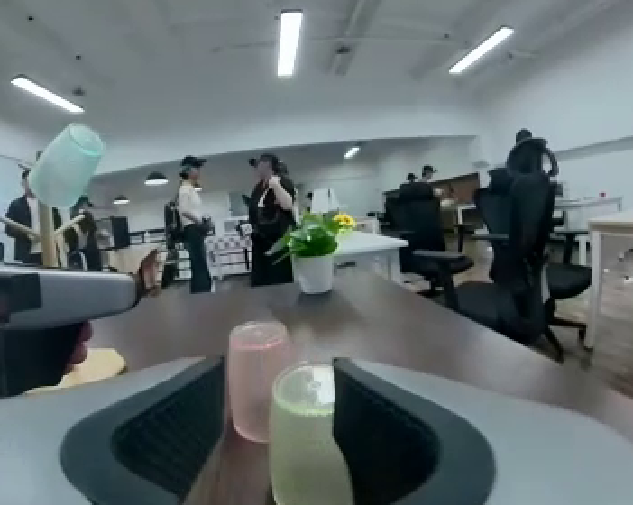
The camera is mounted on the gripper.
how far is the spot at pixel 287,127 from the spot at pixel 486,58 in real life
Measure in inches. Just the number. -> 145.7
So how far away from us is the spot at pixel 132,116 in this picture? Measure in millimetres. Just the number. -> 3651
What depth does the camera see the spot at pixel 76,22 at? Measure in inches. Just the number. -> 71.2
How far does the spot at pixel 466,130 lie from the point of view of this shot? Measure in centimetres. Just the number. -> 493.6
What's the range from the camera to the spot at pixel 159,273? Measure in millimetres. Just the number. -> 4124
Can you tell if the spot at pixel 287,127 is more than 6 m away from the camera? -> No.
